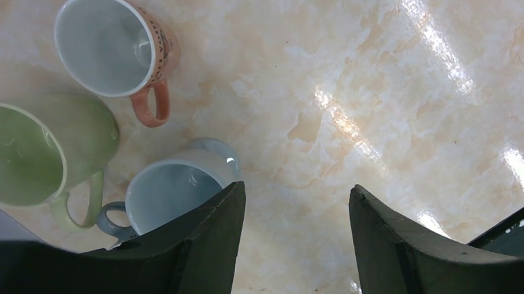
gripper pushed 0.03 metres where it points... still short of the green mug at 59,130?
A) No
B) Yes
B
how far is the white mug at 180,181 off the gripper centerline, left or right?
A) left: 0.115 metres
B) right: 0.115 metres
A
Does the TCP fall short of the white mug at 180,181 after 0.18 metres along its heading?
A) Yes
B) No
B
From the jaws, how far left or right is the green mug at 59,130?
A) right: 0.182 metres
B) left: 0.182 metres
B
